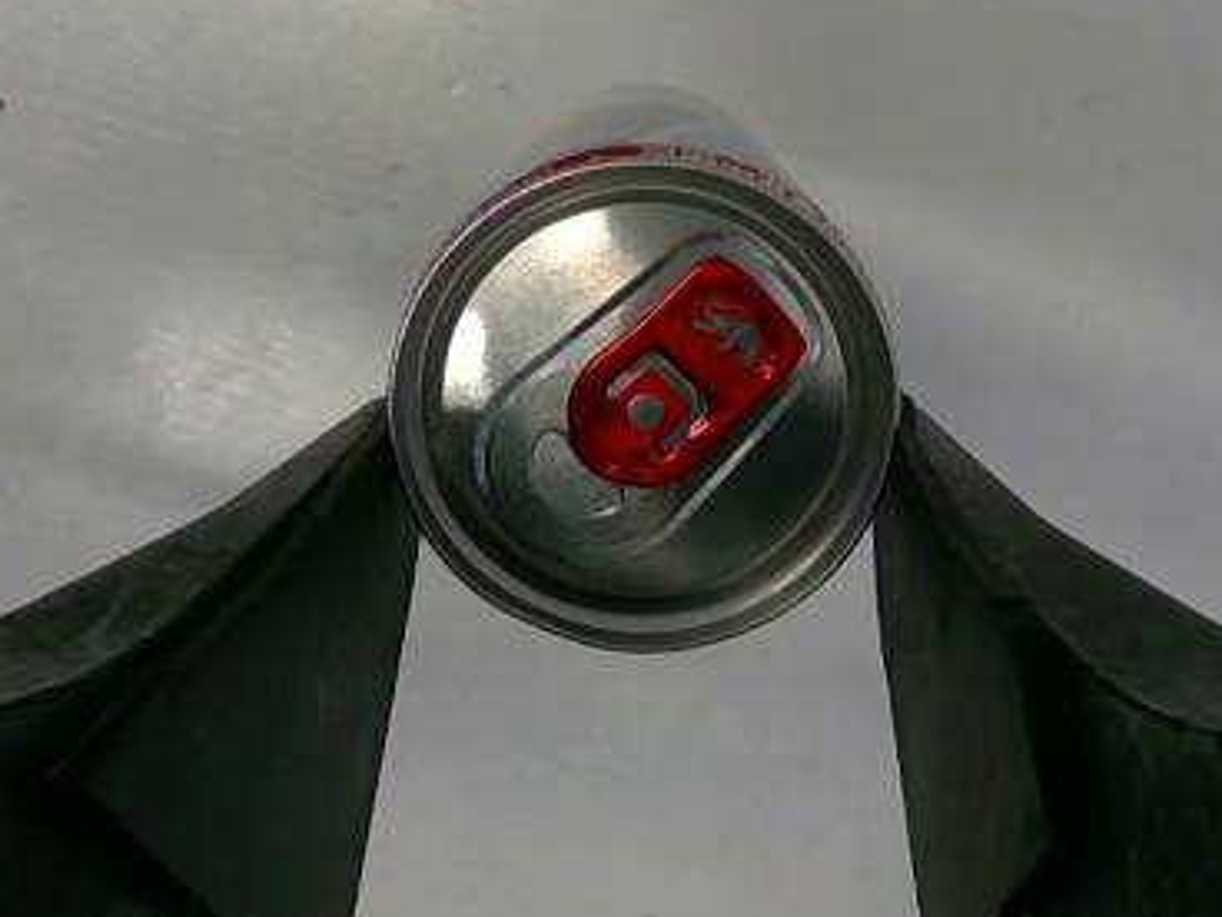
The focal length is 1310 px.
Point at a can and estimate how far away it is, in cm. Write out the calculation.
Position in the image: (645, 393)
Edge pixels: (464, 580), (825, 218)
Apparent span = sqrt((825 - 464)**2 + (580 - 218)**2) = 511 px
Real span ~ 5.1 cm
Depth = focal length * real span / apparent span = 1310 * 5.1 / 511 = 13.1 cm
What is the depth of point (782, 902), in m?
0.427
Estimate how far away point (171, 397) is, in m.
0.401
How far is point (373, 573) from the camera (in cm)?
12.6
